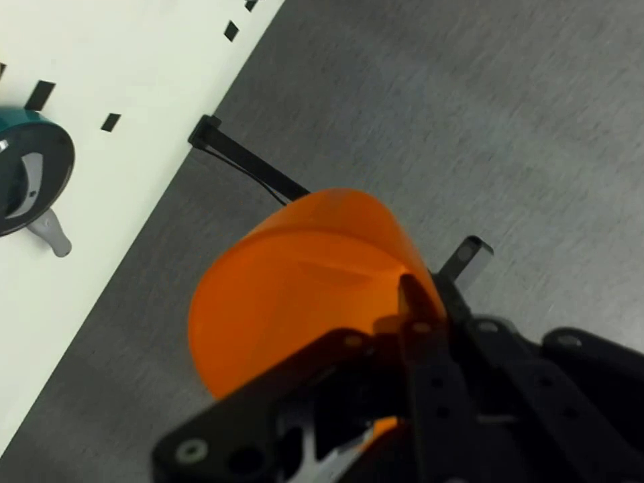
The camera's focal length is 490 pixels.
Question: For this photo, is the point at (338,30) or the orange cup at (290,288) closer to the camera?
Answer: the orange cup at (290,288)

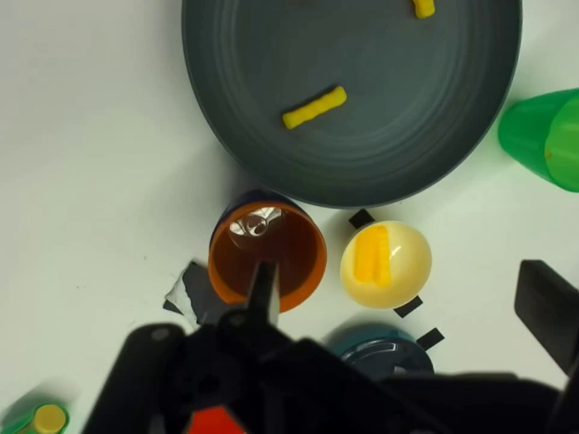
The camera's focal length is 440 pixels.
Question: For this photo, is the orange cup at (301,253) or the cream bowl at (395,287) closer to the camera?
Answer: the orange cup

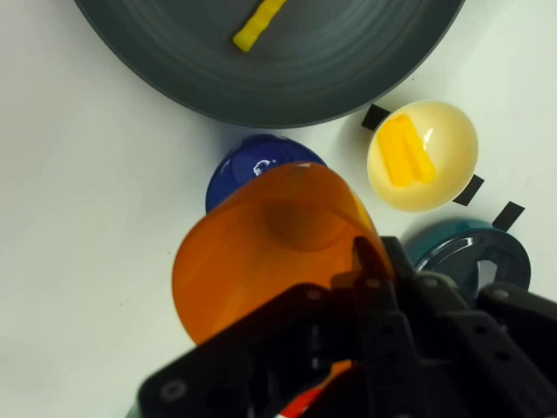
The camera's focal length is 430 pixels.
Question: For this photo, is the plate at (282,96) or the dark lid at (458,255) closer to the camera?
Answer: the plate

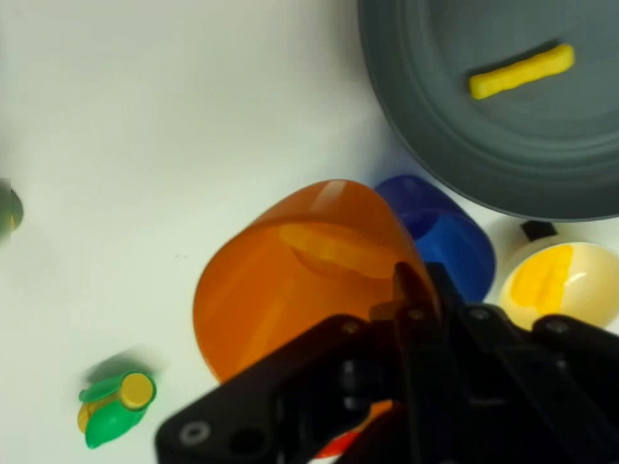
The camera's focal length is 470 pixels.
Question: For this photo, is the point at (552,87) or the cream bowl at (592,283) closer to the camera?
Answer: the point at (552,87)

